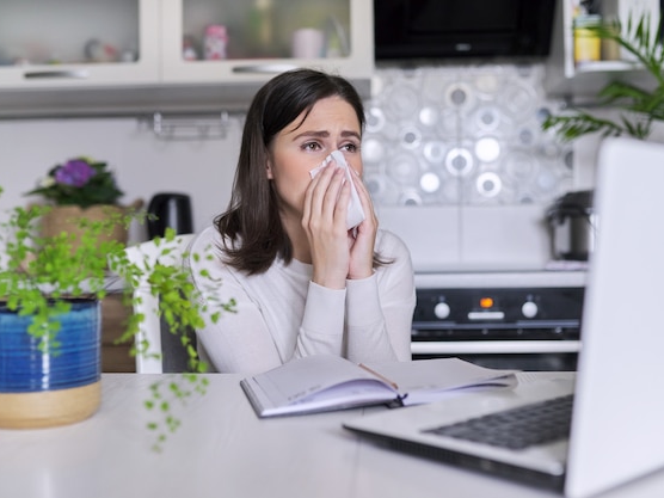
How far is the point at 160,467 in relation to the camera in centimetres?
69

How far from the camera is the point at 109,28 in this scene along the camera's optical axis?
8.55ft

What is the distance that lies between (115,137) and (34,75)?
38cm

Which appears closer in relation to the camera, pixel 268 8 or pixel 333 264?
pixel 333 264

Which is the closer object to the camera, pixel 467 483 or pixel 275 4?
pixel 467 483

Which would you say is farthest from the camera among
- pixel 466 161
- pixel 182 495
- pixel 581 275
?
pixel 466 161

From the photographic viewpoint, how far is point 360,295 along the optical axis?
4.94 feet

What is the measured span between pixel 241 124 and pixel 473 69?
0.80 metres

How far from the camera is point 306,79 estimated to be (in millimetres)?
1681

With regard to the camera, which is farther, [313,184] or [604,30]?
[604,30]

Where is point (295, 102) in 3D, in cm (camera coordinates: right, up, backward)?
(-7, 30, -166)

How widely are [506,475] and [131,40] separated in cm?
226

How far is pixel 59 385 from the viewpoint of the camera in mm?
819

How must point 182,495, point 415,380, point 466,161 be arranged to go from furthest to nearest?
point 466,161, point 415,380, point 182,495

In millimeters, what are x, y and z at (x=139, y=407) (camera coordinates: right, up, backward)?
(-218, -179, -927)

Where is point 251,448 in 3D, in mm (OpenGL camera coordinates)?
(-73, -181, -744)

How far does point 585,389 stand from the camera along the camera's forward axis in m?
0.52

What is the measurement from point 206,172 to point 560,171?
1.19 m

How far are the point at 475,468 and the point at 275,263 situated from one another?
1.06 meters

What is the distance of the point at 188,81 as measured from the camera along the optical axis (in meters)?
2.46

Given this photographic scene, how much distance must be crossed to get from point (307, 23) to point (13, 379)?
6.50 feet

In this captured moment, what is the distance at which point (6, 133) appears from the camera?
2.83 meters

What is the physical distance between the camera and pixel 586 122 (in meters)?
2.59
